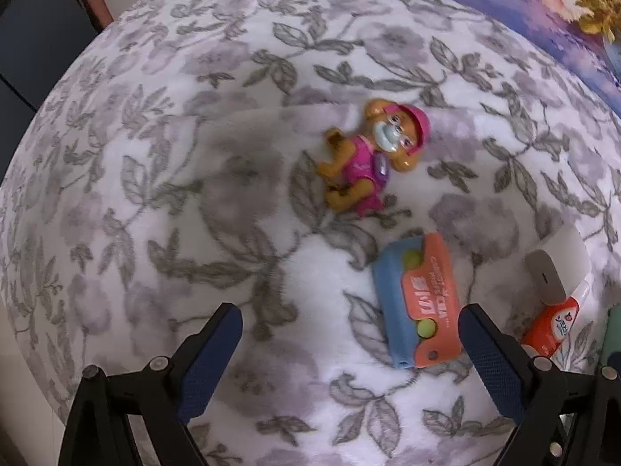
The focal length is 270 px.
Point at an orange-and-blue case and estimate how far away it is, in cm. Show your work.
Position in the image: (412, 272)
Opposite edges: (381, 310), (456, 293)
Size in the image = √((456 - 381)² + (310 - 293)²) = 77 px
Actual size ≈ 4.0 cm
Depth = focal length × actual size / size in the image = 270 × 4.0 / 77 = 14.0 cm
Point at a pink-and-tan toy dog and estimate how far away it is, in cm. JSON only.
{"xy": [393, 135], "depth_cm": 14.4}
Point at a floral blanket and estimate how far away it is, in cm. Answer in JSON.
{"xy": [162, 190], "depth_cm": 16.0}
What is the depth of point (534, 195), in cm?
17.2
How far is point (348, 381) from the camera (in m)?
0.138
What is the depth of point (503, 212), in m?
0.167
